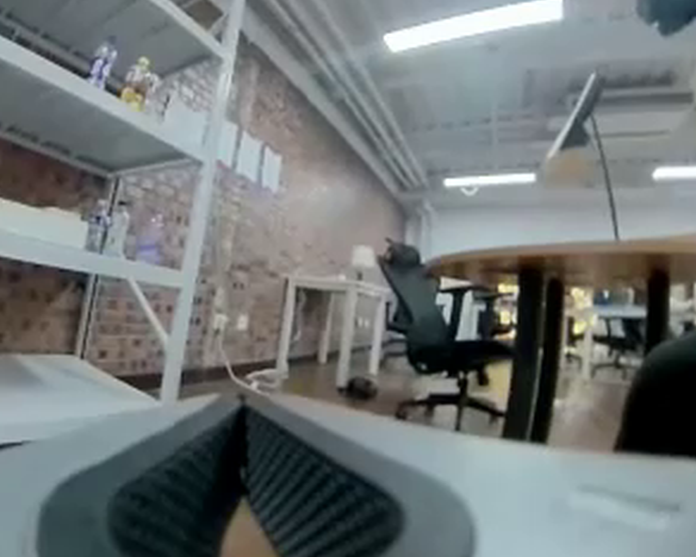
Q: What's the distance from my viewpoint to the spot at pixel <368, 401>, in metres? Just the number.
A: 2.08
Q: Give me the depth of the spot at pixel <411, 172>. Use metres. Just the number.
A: 4.82
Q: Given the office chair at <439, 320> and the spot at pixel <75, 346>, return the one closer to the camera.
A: spot at pixel <75, 346>
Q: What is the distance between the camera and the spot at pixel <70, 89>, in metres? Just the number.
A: 0.56
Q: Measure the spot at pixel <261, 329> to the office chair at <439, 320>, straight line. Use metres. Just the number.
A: 1.10
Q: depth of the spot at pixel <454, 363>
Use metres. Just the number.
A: 1.82
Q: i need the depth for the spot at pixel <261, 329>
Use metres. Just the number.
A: 2.35
